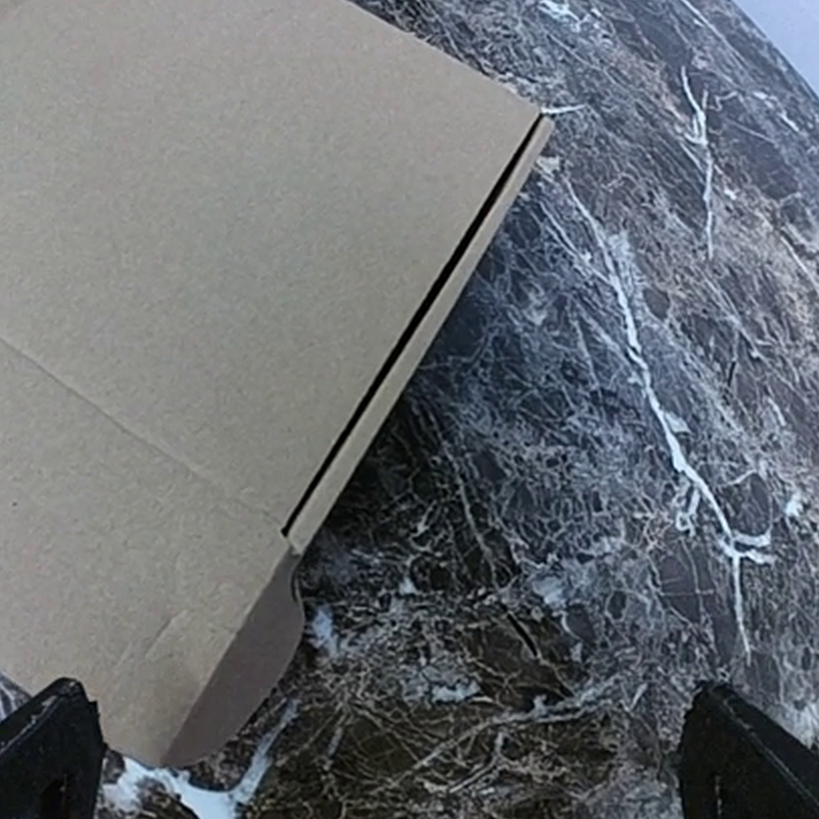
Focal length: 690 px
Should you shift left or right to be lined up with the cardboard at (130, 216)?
Left, as far as I can tell.

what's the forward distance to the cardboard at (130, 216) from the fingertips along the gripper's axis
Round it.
11 centimeters forward.

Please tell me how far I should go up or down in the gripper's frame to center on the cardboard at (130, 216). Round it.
You'd move 5 centimeters up.

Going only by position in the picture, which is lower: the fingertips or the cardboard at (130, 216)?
The fingertips are lower in the picture.

